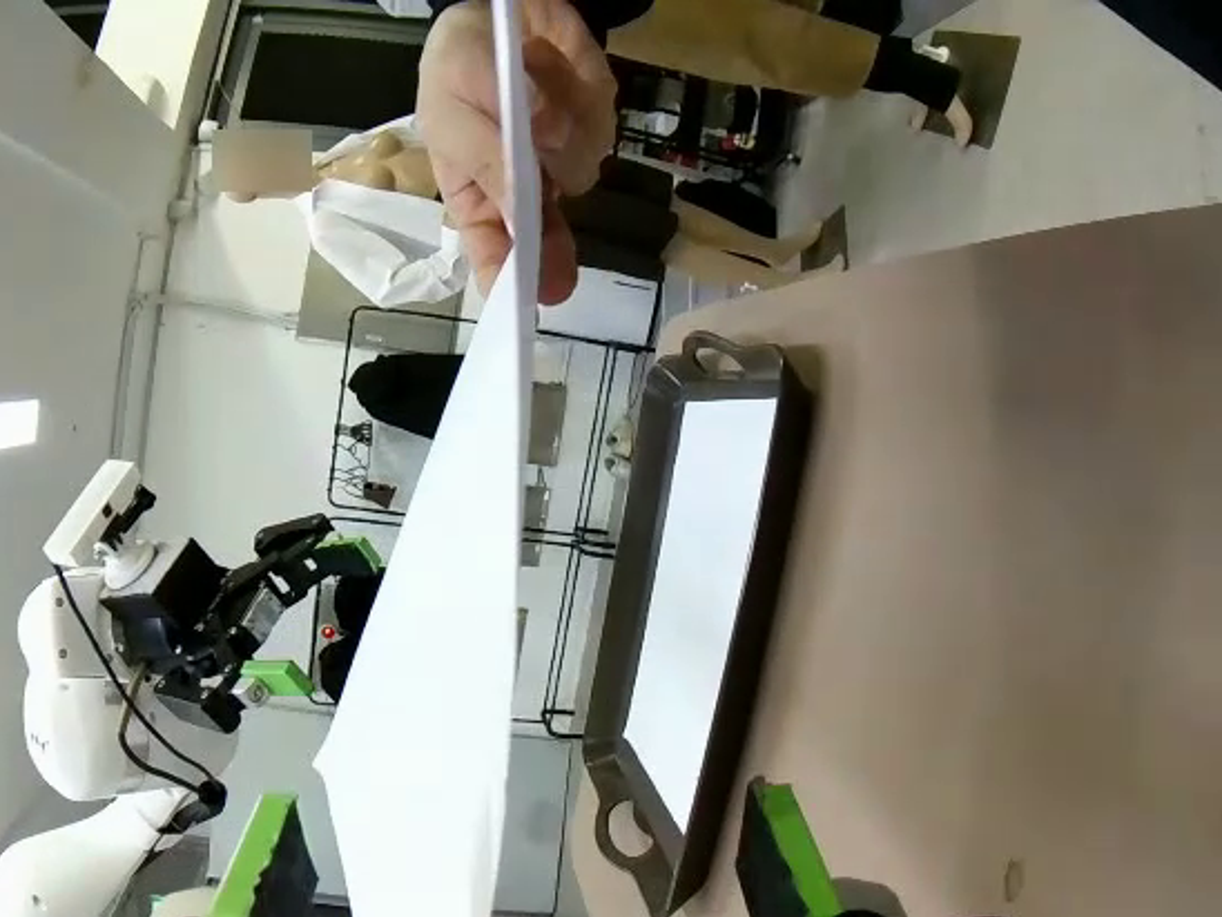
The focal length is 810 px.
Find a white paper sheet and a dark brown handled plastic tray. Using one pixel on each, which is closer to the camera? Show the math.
White paper sheet: at (723, 447), depth ≈ 57.4 cm
Dark brown handled plastic tray: at (683, 373), depth ≈ 65.8 cm
Comparison: 57.4 < 65.8
Answer: white paper sheet
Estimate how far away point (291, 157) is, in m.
1.96
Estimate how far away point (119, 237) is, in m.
3.41
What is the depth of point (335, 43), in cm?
398.6
